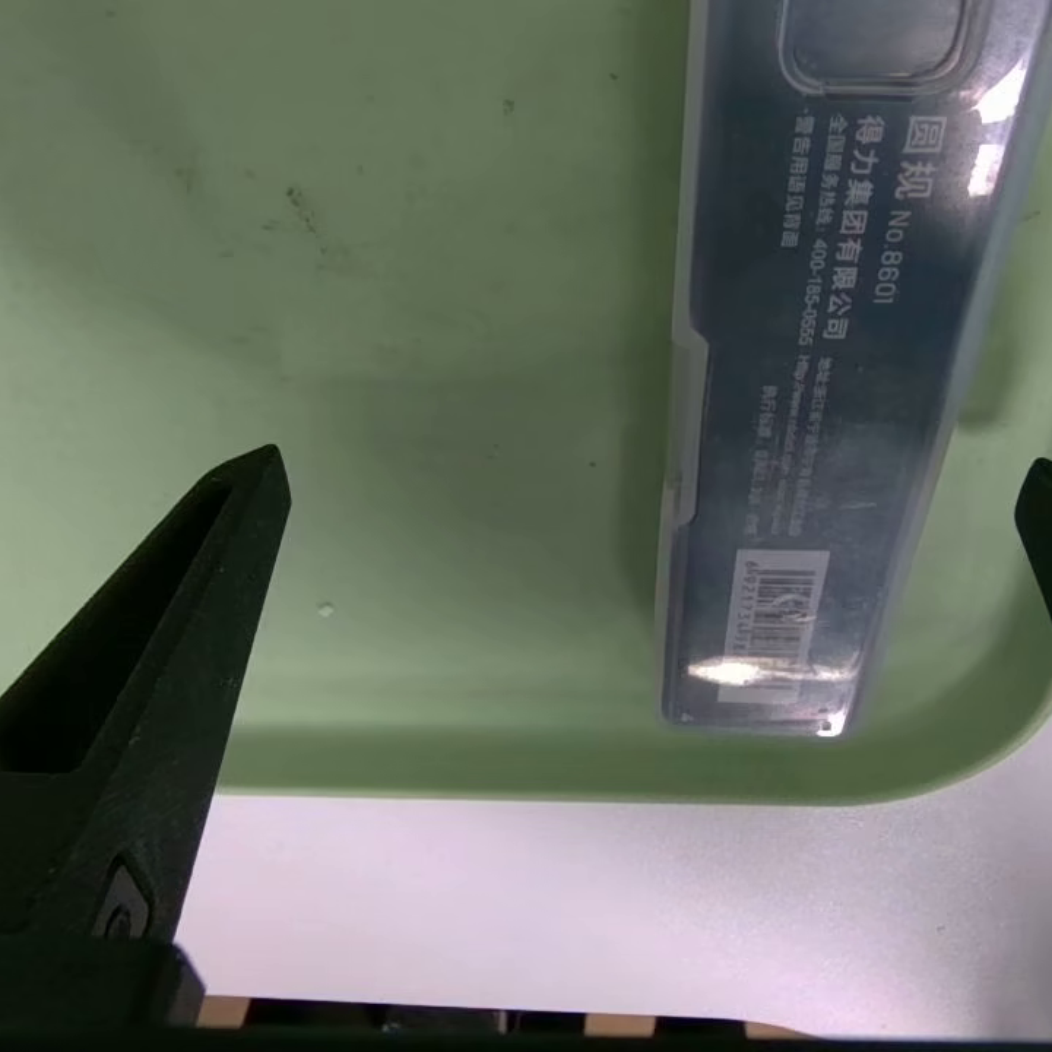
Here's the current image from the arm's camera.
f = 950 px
Question: Give the depth of the barcode seen at (778, 579) relative to the camera.
Answer: Its depth is about 5.4 inches.

Question: Looking at the picture, what's the actual width of the barcode seen at (778, 579)?
Answer: About 0.5 inches across.

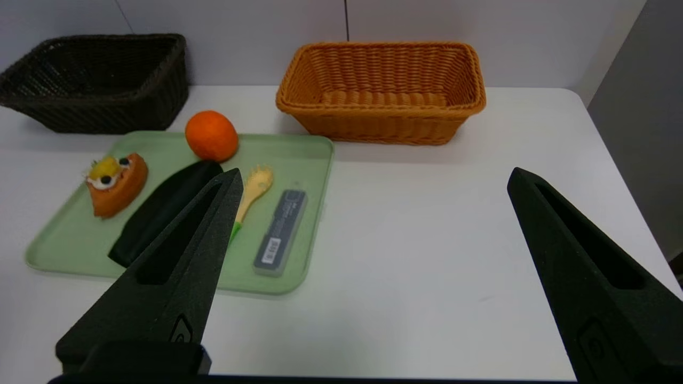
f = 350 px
Question: Give the depth of the orange relative to the camera.
Answer: Its depth is about 19.3 inches.

Question: Looking at the picture, what's the actual width of the orange?
Answer: About 3.0 inches across.

